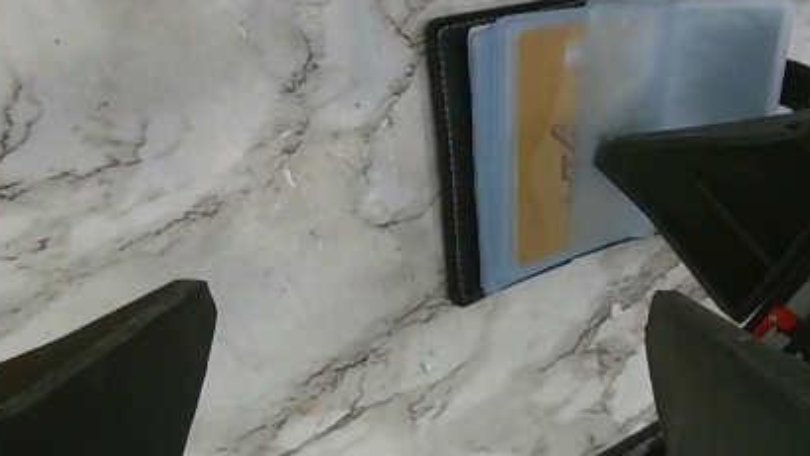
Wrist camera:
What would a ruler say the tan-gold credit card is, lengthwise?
It's about 0.086 meters long.

